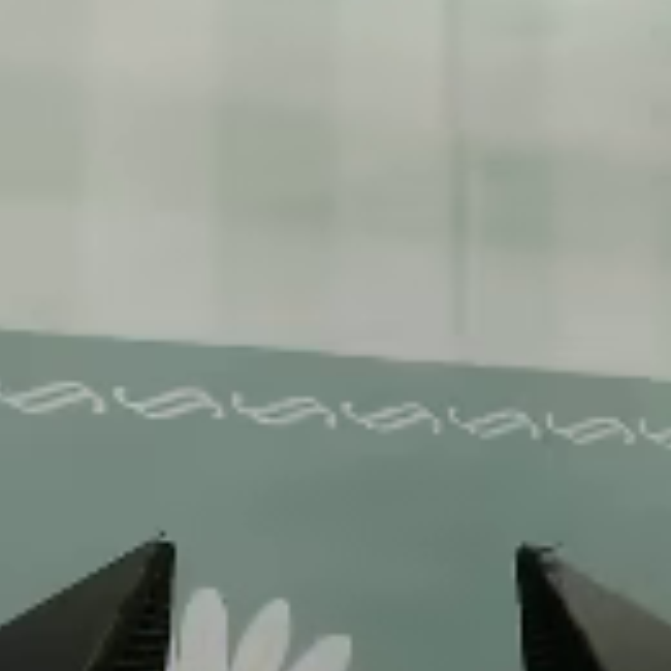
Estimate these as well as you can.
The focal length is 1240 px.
### i need the depth for the surface at (487, 28)
Measure in m.
The depth is 0.419 m.

### Find how much deeper the surface at (498, 229) is than the surface at (245, 647) in this image. Measure in m.
It's 0.059 m farther away.

### Along the viewing direction, how far away is the surface at (487, 276)? Measure in m.
It's 0.398 m away.

### the depth at the surface at (456, 307)? Measure in m.
Looks like 0.392 m.

